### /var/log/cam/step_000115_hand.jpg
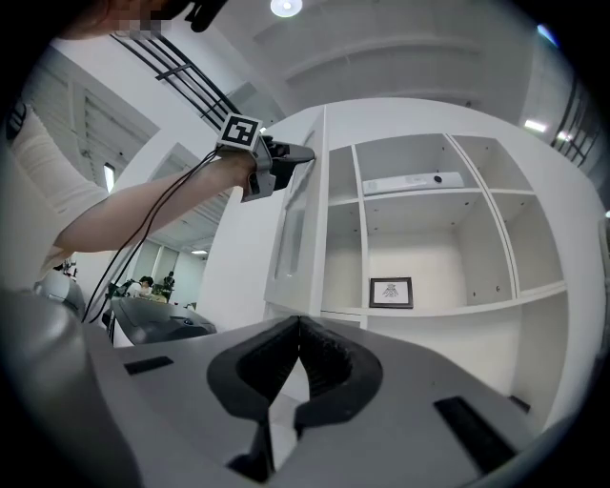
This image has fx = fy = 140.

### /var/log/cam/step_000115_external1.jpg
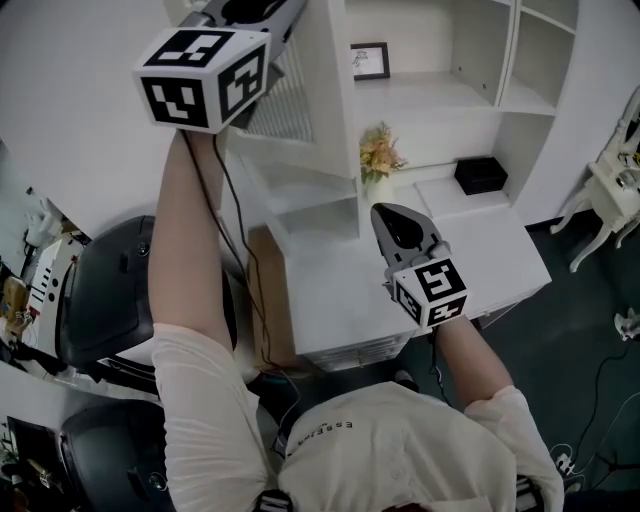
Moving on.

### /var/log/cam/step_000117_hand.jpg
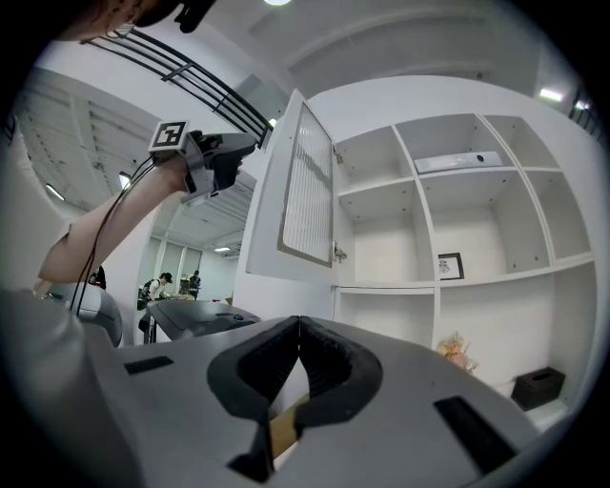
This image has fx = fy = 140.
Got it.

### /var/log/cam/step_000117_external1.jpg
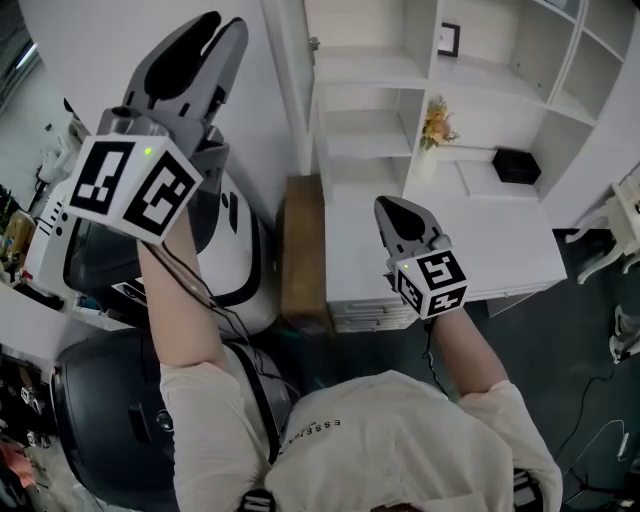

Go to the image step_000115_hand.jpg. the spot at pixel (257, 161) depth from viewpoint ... 22.5 centimeters
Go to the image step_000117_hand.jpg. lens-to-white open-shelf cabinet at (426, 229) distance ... 32.5 centimeters
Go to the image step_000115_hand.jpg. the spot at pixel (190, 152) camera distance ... 102.5 centimeters
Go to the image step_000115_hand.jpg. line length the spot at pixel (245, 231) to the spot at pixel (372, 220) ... 87.4 centimeters
